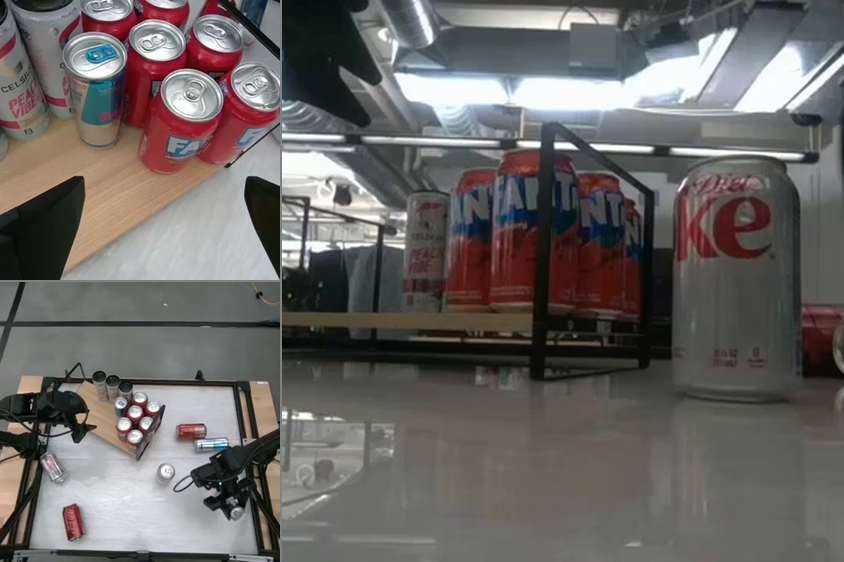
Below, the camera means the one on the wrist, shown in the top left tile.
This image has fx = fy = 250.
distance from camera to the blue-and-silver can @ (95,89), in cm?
About 20.4cm
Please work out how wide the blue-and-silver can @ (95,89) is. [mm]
About 46mm
